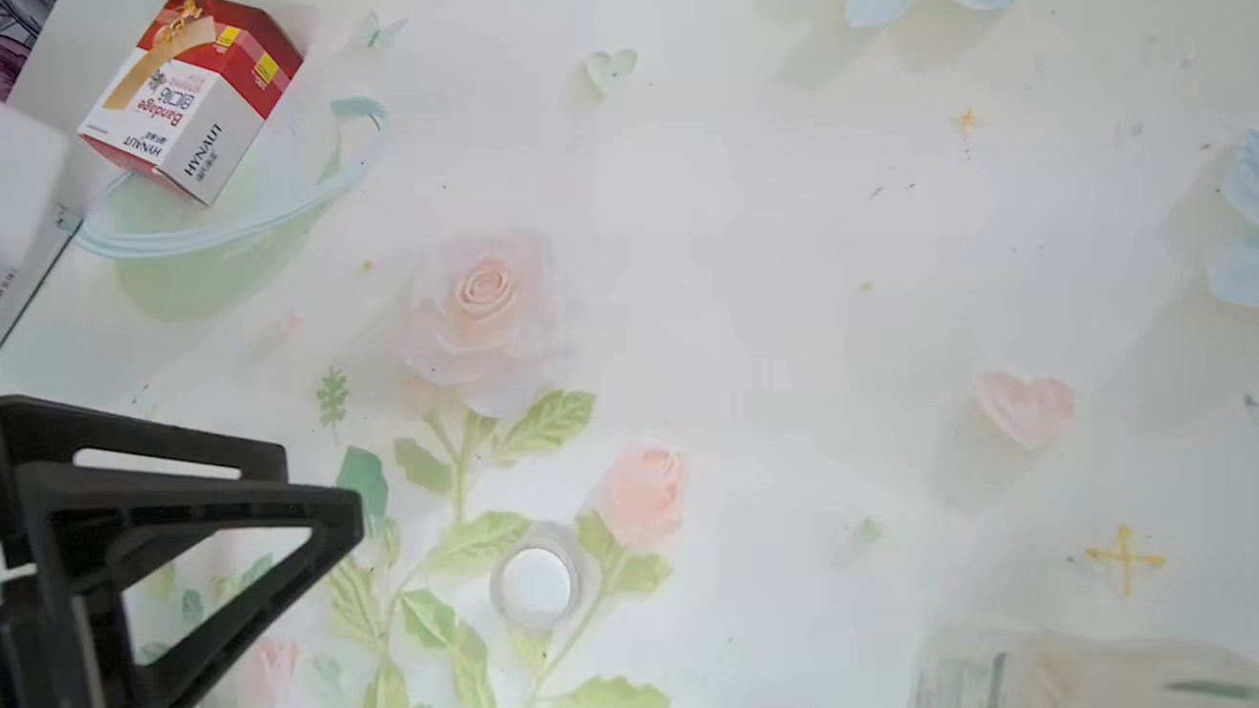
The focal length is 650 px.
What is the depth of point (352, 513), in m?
0.18
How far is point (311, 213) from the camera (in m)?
0.45
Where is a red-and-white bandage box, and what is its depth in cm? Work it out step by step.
Position in the image: (204, 76)
Edges: (140, 173), (250, 7)
Size in pixels = sqrt((250 - 140)^2 + (173 - 7)^2) = 199 px
True size: about 13.5 cm
Depth = focal length * true size / size in pixels = 650 * 13.5 / 199 = 44.1 cm
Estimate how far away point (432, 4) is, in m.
0.48
